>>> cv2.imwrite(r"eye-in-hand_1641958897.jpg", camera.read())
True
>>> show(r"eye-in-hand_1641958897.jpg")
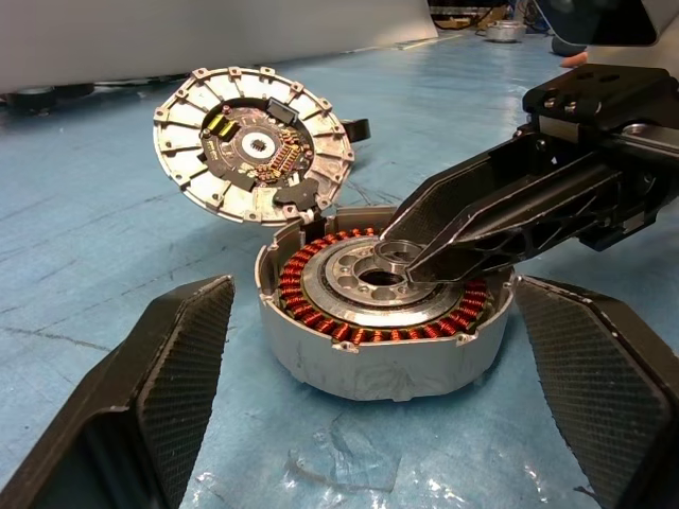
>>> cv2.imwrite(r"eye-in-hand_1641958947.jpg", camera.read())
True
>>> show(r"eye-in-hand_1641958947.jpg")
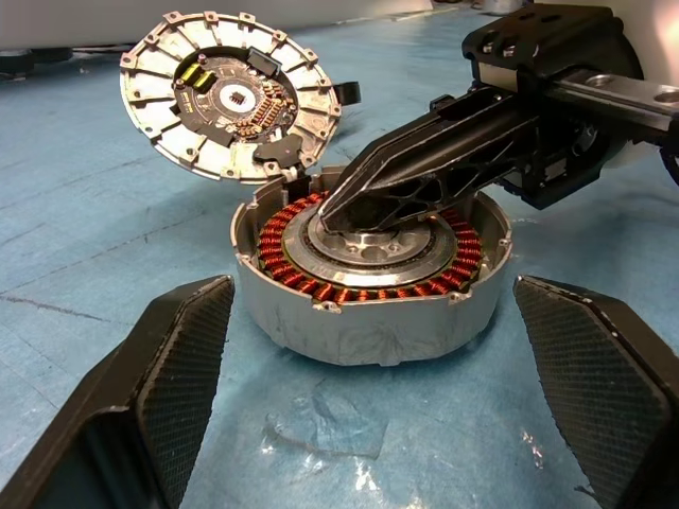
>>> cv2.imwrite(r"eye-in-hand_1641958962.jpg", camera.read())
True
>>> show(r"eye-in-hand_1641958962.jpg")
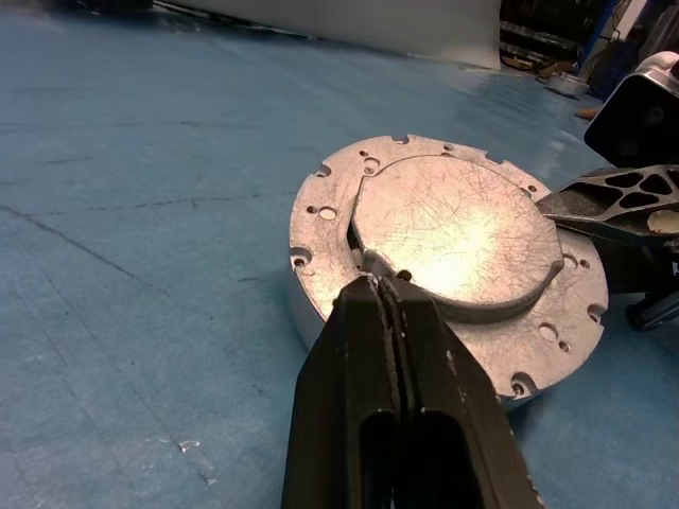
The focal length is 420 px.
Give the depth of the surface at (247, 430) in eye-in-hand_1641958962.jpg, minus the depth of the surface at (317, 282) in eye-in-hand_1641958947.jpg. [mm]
-25

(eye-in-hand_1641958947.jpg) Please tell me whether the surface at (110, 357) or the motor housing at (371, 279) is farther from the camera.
motor housing at (371, 279)

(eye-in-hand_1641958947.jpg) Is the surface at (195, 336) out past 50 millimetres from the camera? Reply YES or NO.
YES.

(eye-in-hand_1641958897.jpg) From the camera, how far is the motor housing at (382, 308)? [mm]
140

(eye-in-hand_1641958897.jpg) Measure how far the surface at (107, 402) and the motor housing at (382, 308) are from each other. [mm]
95

